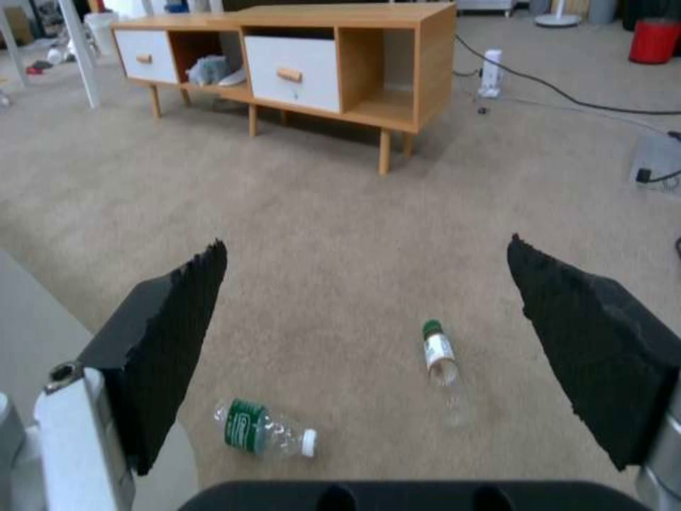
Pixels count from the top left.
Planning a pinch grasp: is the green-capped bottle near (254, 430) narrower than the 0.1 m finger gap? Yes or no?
yes
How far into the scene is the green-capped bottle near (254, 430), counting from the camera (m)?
approximately 0.560 m
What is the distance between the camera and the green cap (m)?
approximately 0.681 m
